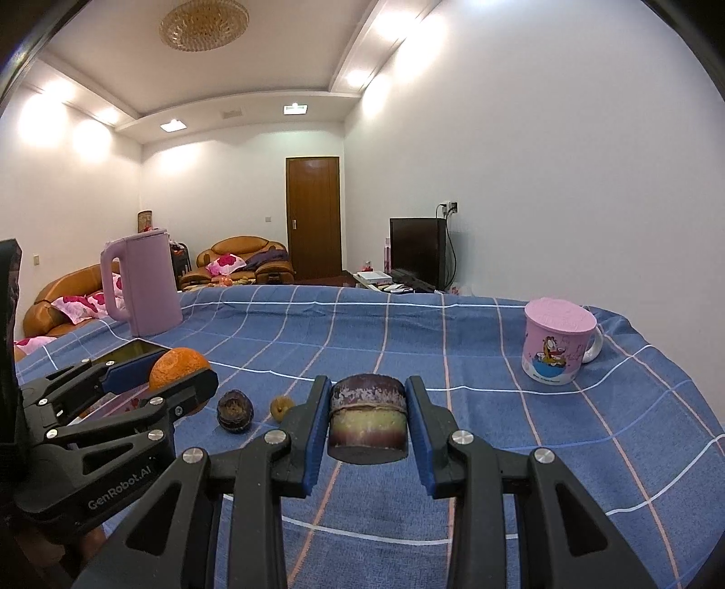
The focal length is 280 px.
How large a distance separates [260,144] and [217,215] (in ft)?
4.415

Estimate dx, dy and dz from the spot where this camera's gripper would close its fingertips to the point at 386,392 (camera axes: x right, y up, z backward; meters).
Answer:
(0.007, 0.005, 0.025)

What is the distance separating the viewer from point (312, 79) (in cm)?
255.7

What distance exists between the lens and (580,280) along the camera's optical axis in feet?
2.719

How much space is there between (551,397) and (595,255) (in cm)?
83.8

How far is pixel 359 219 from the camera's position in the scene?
11.942ft

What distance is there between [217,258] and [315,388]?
407.3cm

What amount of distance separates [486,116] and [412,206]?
1.078 m

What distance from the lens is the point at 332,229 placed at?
446.4 centimetres

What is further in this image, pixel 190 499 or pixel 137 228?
pixel 137 228

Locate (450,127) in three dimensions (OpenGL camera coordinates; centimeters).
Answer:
(54.8, 118.8, -144.8)

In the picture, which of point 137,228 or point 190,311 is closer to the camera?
point 190,311

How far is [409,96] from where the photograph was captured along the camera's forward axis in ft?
5.965

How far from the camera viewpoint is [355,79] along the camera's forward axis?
2569 millimetres

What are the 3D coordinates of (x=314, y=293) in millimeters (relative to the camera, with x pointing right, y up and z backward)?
(-93, 32, -496)

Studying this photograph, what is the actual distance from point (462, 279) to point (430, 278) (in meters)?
0.213

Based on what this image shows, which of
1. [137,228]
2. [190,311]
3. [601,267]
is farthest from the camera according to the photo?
[137,228]

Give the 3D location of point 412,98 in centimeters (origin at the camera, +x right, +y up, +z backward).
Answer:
(38.8, 176.5, -178.3)

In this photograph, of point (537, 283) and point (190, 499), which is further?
point (537, 283)

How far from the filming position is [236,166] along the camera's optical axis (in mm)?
3656

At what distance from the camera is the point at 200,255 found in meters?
3.463

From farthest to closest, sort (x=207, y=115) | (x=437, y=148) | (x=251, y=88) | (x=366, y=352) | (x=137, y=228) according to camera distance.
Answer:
1. (x=137, y=228)
2. (x=207, y=115)
3. (x=251, y=88)
4. (x=437, y=148)
5. (x=366, y=352)

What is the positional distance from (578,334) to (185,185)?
4.938m

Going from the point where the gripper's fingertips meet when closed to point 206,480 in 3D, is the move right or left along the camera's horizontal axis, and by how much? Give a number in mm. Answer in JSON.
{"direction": "left", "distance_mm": 45}

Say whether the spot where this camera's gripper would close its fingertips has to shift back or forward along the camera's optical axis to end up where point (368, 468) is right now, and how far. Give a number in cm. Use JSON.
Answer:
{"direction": "forward", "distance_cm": 6.6}

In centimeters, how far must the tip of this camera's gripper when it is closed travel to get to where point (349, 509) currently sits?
10.5

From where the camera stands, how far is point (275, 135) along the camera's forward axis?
3.708m
